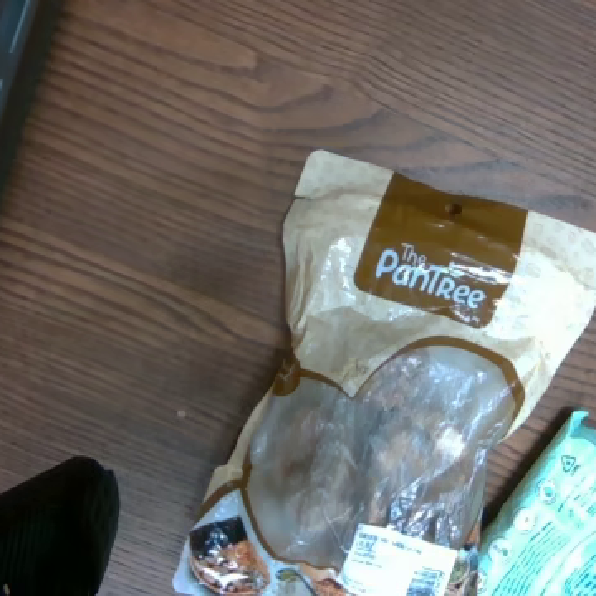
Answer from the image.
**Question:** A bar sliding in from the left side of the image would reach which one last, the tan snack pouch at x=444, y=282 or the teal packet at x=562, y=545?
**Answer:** the teal packet

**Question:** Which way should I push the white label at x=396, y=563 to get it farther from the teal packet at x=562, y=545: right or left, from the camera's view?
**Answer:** left

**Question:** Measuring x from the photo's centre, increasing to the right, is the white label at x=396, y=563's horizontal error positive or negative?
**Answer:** positive

